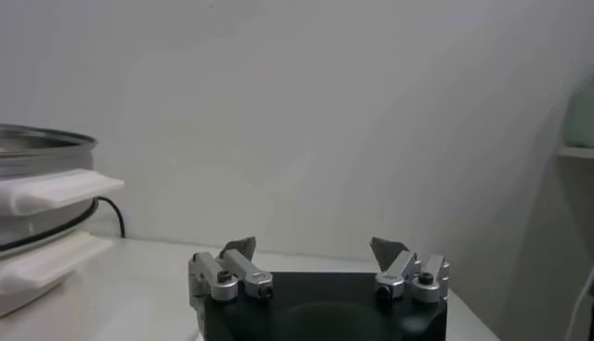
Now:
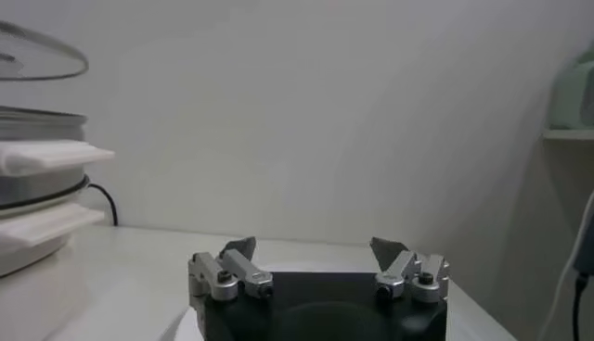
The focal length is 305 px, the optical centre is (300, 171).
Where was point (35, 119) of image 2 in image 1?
[45, 153]
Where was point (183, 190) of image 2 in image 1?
[190, 203]
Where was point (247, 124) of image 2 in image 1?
[255, 138]
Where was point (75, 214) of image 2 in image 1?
[84, 245]
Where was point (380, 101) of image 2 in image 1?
[390, 116]
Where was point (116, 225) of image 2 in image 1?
[124, 237]
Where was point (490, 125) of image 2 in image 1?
[503, 141]
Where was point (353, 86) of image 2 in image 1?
[363, 101]
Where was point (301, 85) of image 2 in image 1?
[310, 99]
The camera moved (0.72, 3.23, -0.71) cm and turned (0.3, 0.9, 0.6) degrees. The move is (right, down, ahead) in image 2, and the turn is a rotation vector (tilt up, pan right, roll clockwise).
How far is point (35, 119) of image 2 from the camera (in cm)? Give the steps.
In image 1: (45, 153)
Lens distortion: small
Without the rotation = (45, 153) rotated by (-0.3, -0.9, -0.6) degrees = (37, 157)
Parallax in y = 157 - 119 = 38 px
Pixels from centre = 157 - 171 = -14 px
Depth = (focal length × move down - pixels from centre × move ahead) / parallax = (305 × 3.23 - (-14) × (-0.71)) / 38 = (985.15 - 9.94) / 38 = 975.21 / 38 = 25.7 cm
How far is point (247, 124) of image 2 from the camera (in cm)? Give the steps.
In image 1: (255, 138)
Lens distortion: small
Without the rotation = (255, 138) rotated by (-0.3, -0.9, -0.6) degrees = (250, 140)
Parallax in y = 140 - 124 = 16 px
Pixels from centre = 140 - 171 = -31 px
Depth = (focal length × move down - pixels from centre × move ahead) / parallax = (305 × 3.23 - (-31) × (-0.71)) / 16 = (985.15 - 22.01) / 16 = 963.14 / 16 = 60.2 cm
